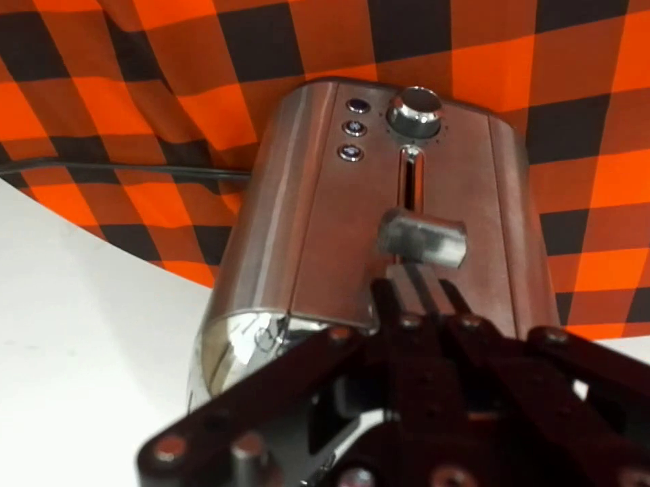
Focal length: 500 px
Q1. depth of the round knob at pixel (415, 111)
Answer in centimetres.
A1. 22.7 centimetres

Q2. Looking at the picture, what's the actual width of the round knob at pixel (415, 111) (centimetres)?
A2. 2.4 centimetres

